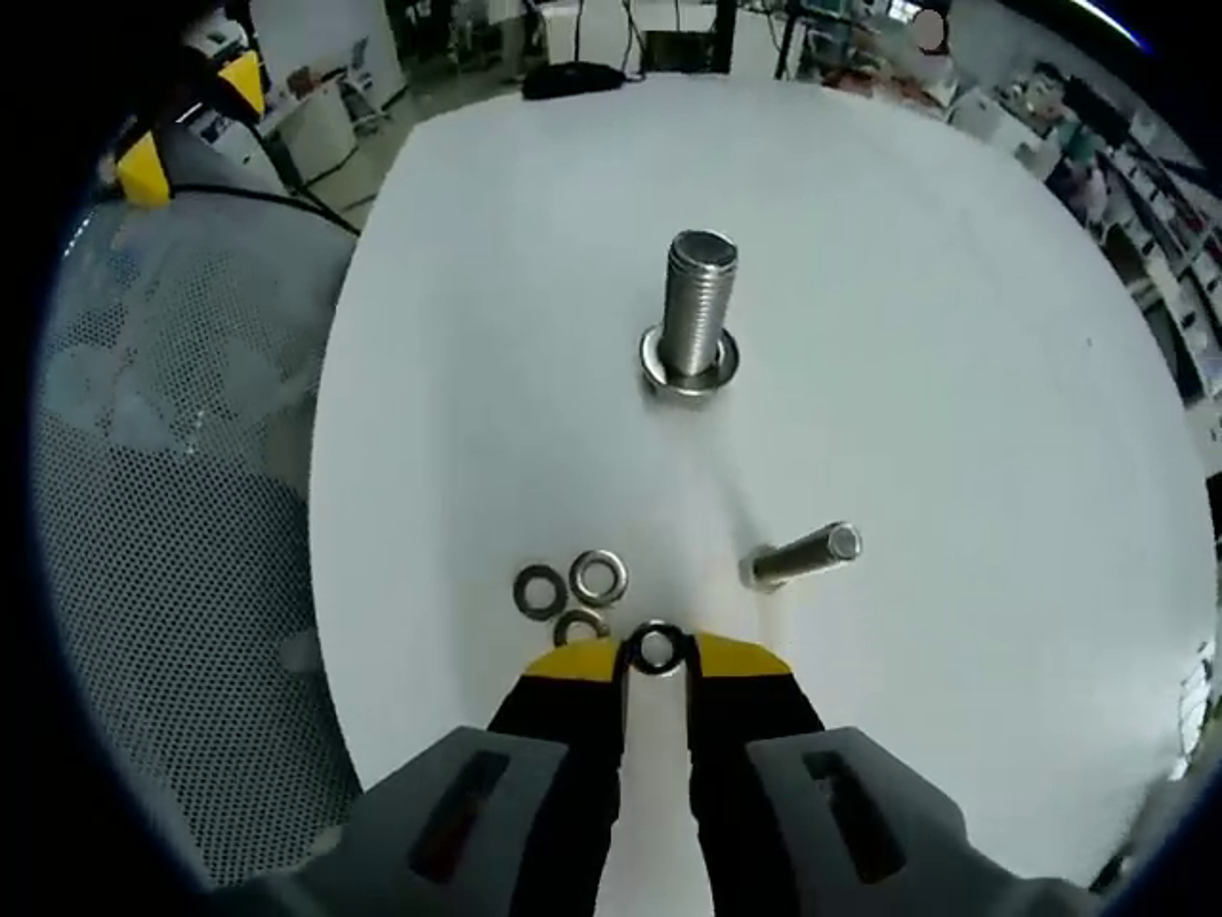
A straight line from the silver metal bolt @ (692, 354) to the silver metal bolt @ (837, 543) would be 79 mm long.
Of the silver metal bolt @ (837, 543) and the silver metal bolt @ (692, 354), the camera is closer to the silver metal bolt @ (837, 543).
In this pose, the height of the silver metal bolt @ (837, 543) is 61 mm.
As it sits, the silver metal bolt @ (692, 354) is 67 mm tall.
